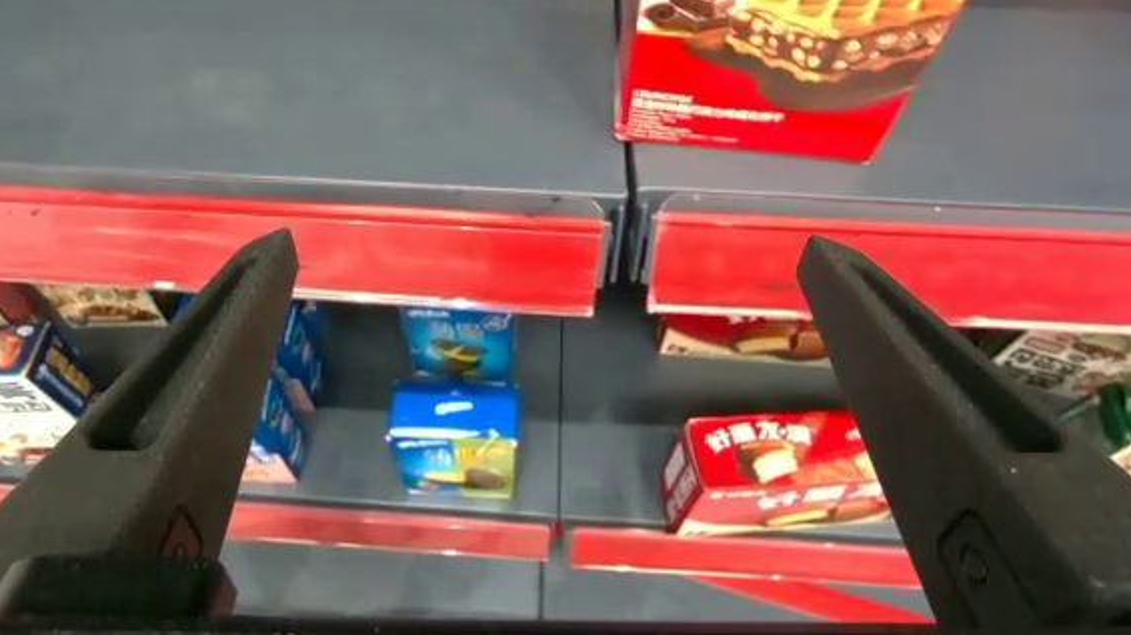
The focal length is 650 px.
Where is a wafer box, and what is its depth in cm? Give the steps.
Location: (791, 13)
Edges: (623, 38), (943, 38)
Size in pixels = 943 - 623 = 320 px
Physical size: about 10.2 cm
Distance from the camera = focal length * physical size / size in pixels = 650 * 10.2 / 320 = 20.7 cm
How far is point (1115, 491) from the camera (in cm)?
7.1
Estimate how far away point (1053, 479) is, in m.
0.072
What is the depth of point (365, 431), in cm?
64.4
